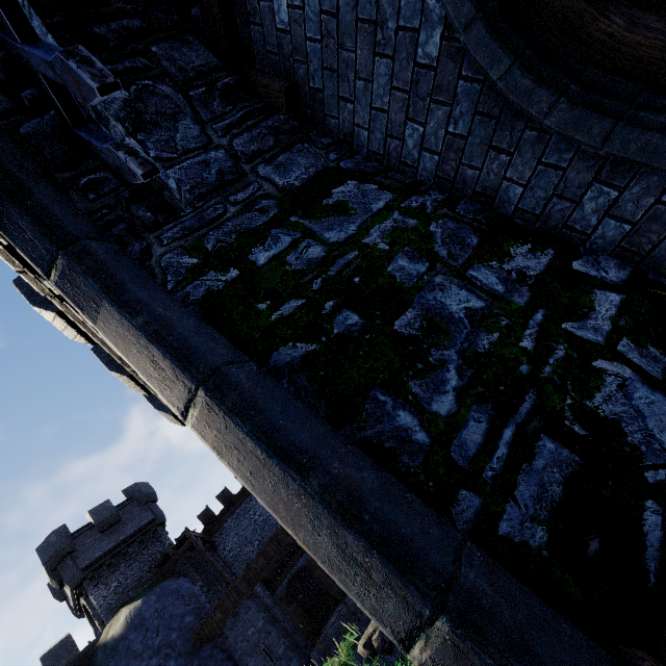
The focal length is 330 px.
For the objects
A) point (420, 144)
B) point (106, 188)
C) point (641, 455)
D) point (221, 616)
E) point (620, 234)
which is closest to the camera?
point (641, 455)

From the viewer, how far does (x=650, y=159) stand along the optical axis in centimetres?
178

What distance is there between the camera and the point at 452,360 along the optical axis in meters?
1.98

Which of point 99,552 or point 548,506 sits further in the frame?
point 99,552

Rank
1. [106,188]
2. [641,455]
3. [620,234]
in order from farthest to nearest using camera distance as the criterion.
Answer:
[106,188], [620,234], [641,455]

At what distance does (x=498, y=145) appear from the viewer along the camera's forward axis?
246 cm

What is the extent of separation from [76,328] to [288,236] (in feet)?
25.1

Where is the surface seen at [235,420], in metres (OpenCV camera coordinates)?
(-0.45, 0.41, 1.55)

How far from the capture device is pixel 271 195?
2.91 m

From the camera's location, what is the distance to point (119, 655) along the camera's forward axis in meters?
16.8

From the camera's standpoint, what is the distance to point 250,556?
2441 centimetres

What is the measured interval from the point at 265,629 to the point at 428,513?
69.7ft

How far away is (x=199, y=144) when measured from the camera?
2.98 m

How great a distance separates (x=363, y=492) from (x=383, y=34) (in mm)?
3104

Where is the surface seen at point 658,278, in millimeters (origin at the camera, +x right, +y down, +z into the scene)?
(2264, -380, 2318)

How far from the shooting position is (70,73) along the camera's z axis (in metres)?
1.91

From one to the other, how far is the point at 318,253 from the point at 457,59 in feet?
5.29

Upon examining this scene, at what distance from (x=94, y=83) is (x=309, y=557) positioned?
2093 centimetres

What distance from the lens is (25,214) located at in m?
2.17

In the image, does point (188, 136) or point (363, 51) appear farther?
point (188, 136)

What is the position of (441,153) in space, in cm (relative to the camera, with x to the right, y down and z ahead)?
(91, -150, 278)

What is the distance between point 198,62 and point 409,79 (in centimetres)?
203
